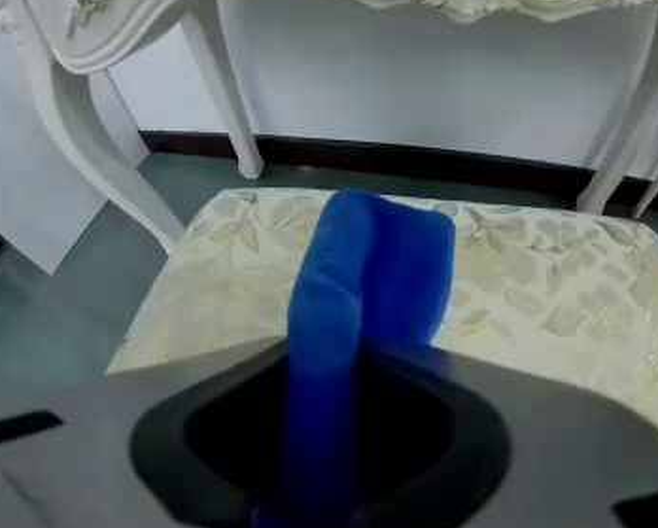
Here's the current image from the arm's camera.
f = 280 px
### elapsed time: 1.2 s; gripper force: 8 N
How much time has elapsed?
The elapsed time is 1.2 s.

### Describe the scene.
A gripper holds a folded piece of fabric above a pale, floral-patterned cushioned seat. Behind it are ornate white furniture legs, a white wall with a dark baseboard, and a grey floor.

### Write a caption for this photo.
A gripper holds a soft cloth over a floral upholstered seat beside ornate white furniture.

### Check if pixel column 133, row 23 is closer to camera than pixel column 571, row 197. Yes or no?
yes

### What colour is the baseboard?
Dark reddish brown

